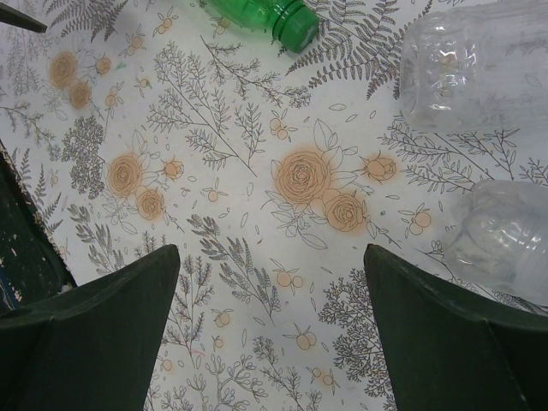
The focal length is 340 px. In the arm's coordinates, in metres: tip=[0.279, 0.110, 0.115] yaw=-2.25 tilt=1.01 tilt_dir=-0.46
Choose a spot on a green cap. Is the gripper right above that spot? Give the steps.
Green cap: pixel (295, 29)
Going straight down, the gripper lands at: (319, 249)
Error right in the picture ~ -0.007 m
Error up in the picture ~ 0.152 m
Picture right, in the arm's axes = (cos(yaw), sin(yaw)) = (cos(-2.25), sin(-2.25)) = (-0.628, -0.778)
Picture up, in the arm's axes = (-sin(yaw), cos(yaw)) = (0.778, -0.628)
Move = error right * picture right + error up * picture up = -0.007 * (-0.628, -0.778) + 0.152 * (0.778, -0.628) = (0.123, -0.090) m
Target = tip + move = (0.279, 0.110) + (0.123, -0.090) = (0.402, 0.020) m
Distance to move = sqrt(0.123**2 + (-0.090)**2) = 0.152 m
Lined up (within 0.02 m)? 0.152 >= 0.02, so no
